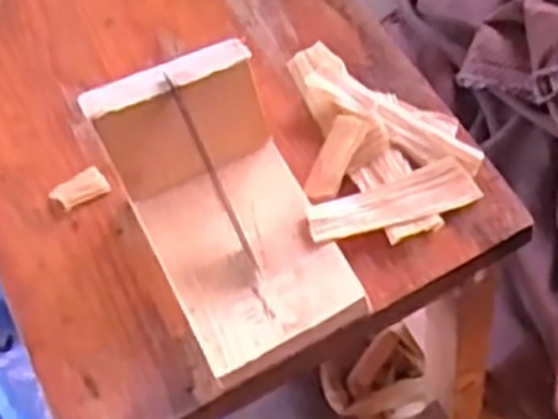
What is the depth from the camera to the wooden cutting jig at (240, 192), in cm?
41.3
